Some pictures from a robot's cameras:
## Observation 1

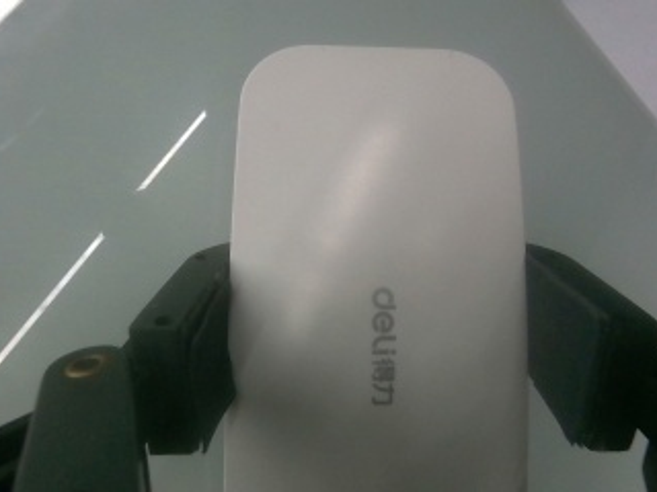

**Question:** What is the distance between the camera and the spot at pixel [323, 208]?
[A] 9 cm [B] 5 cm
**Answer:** A

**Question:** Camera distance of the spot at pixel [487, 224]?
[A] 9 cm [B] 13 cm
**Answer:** A

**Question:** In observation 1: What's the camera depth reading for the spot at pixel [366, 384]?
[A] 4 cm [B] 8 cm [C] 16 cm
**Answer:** B

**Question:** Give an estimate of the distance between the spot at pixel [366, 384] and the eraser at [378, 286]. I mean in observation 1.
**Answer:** 2 cm

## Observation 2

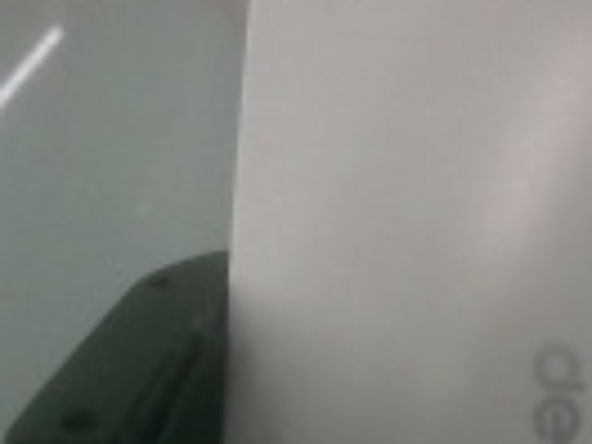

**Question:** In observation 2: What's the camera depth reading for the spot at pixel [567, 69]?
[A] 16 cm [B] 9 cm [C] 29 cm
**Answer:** B

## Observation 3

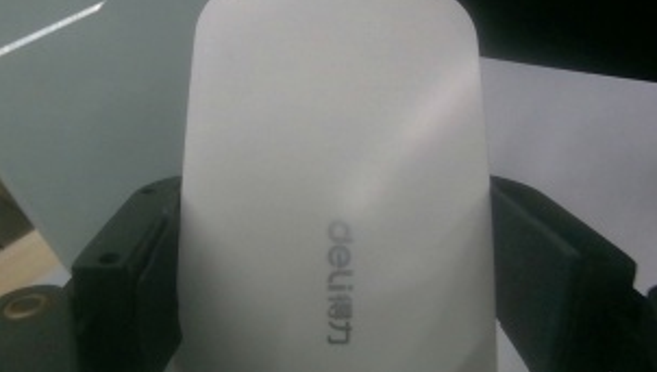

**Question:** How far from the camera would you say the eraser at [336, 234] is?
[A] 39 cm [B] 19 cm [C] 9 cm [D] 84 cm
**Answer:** C

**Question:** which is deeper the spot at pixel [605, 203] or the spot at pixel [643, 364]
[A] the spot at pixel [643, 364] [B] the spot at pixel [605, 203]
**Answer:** B

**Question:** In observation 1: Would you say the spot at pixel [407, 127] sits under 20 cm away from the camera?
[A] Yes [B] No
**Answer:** A

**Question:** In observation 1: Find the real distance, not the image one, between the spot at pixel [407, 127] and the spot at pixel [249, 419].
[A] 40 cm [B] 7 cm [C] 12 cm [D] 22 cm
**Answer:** B

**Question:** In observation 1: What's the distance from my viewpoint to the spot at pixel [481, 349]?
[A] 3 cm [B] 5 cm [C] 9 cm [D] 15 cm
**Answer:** C

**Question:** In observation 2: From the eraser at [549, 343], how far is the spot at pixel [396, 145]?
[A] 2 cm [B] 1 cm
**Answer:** A

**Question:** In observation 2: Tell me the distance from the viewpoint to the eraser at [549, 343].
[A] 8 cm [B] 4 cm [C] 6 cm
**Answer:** A

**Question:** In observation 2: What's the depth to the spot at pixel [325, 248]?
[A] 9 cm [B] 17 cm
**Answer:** A

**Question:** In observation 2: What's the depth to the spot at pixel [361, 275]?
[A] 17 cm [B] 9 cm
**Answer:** B

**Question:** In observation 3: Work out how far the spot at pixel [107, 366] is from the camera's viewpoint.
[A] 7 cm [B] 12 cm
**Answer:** A

